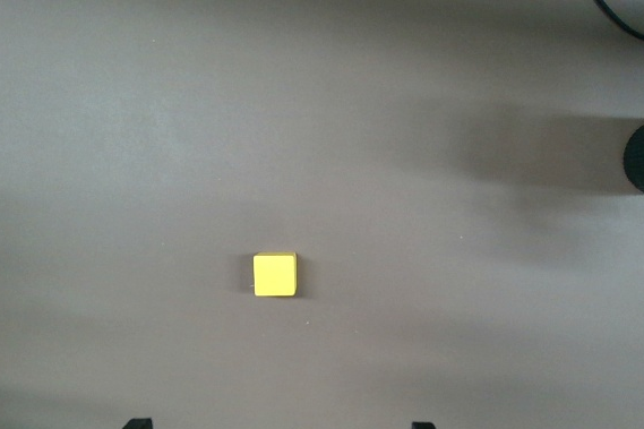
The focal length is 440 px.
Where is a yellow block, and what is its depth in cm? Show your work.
Location: (275, 268)
Endpoints: (275, 252), (275, 295)
Apparent size = 295 - 252 = 43 px
True size ≈ 5.2 cm
Distance from the camera = focal length × true size / apparent size = 440 × 5.2 / 43 = 53.2 cm
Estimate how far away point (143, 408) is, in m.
0.615
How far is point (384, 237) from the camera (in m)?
0.577
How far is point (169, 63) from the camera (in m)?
0.549
